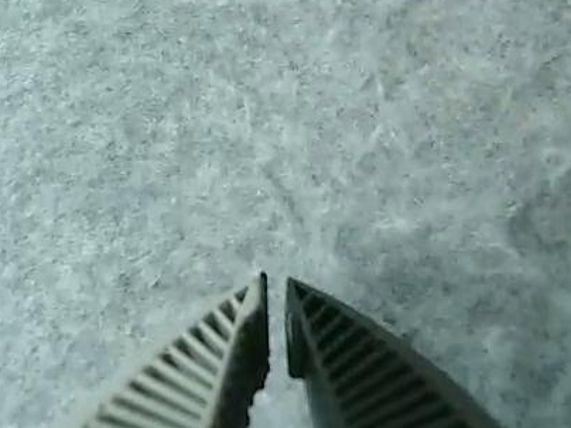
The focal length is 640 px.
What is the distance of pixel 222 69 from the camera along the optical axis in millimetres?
192

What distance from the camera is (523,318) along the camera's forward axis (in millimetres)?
151

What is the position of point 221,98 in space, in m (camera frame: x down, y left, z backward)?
(-0.034, 0.019, -0.189)

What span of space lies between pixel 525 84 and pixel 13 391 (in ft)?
0.526

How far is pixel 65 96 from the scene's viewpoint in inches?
8.01

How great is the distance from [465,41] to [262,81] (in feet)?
0.196

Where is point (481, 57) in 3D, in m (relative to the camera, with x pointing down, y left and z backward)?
(-0.044, -0.055, -0.173)

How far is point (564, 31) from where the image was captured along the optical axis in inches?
6.66

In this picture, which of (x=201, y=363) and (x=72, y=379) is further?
(x=72, y=379)

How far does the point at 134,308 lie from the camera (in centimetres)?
17.7

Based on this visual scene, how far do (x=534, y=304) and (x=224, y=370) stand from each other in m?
0.084

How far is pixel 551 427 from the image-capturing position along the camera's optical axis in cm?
14.3

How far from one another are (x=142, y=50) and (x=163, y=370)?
0.125 m

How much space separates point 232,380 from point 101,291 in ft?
0.285

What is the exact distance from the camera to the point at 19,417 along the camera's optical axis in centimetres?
17.7

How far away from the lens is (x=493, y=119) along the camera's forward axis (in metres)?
0.167

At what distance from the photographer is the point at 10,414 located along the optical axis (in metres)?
0.177

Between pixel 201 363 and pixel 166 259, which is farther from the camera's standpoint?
pixel 166 259

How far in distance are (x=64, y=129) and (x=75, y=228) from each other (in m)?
0.033

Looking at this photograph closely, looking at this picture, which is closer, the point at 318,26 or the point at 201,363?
the point at 201,363

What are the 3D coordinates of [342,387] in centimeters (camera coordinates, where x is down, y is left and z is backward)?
(2.7, -0.9, -10.1)
